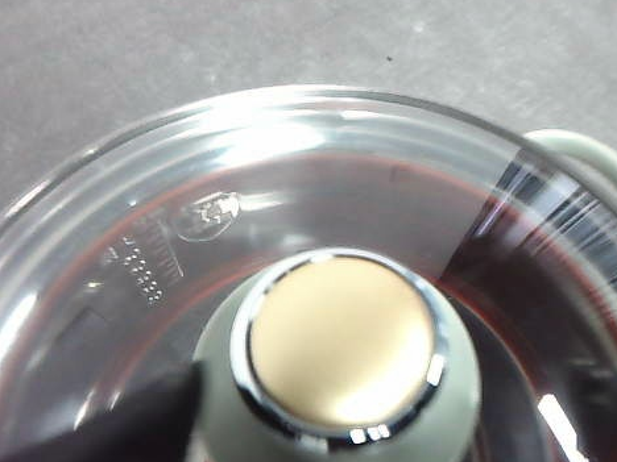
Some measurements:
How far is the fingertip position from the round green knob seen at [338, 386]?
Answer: 12 millimeters
